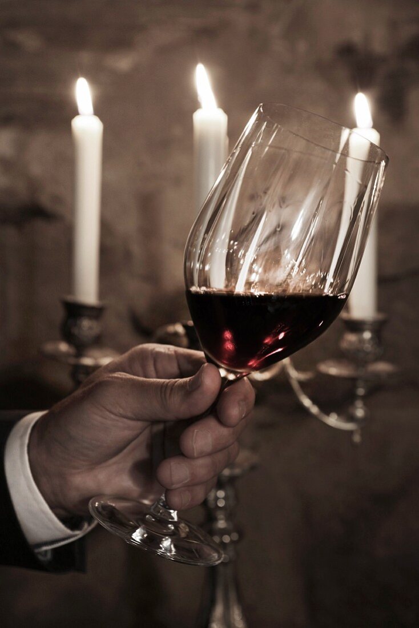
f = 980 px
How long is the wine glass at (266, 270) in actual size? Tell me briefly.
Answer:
Approximately 9.0 inches.
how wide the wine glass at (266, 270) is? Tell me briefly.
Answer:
Something like 3.2 inches.
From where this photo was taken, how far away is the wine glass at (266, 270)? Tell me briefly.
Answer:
Its depth is about 18.7 inches.
